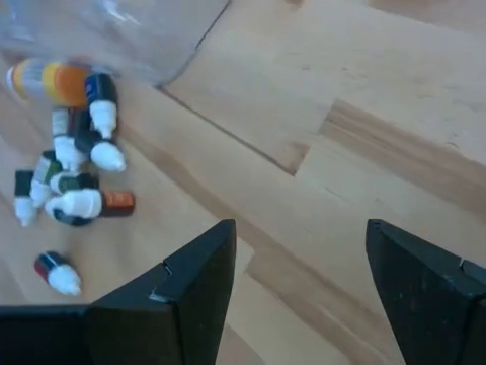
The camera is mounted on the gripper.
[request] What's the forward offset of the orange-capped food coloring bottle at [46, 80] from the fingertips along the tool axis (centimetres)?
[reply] The along-axis distance from the fingertips to the orange-capped food coloring bottle at [46, 80] works out to 15.2 cm.
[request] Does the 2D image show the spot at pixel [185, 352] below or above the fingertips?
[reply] The spot at pixel [185, 352] appears below the fingertips in the 2D image.
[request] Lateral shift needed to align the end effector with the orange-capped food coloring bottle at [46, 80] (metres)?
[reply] Measured sideways from the fingers, the position of the orange-capped food coloring bottle at [46, 80] is 0.179 m to the left.
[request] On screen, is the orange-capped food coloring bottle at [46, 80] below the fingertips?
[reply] No.
